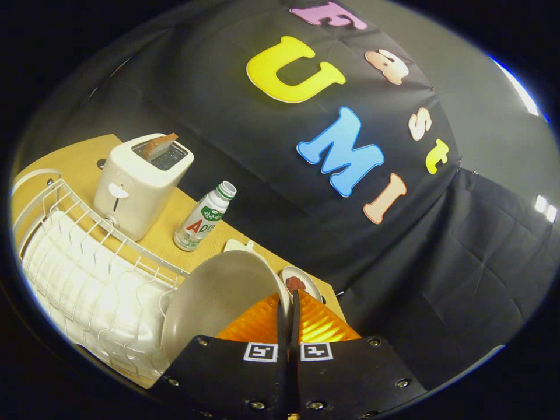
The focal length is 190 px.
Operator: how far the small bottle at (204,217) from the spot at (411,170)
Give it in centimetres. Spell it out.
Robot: fifty-four centimetres
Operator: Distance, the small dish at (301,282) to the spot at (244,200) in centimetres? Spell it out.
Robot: twenty-two centimetres
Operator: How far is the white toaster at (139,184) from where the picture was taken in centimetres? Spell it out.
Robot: twelve centimetres
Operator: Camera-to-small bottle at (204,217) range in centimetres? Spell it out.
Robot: nineteen centimetres
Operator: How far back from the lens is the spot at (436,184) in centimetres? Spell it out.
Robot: forty-nine centimetres
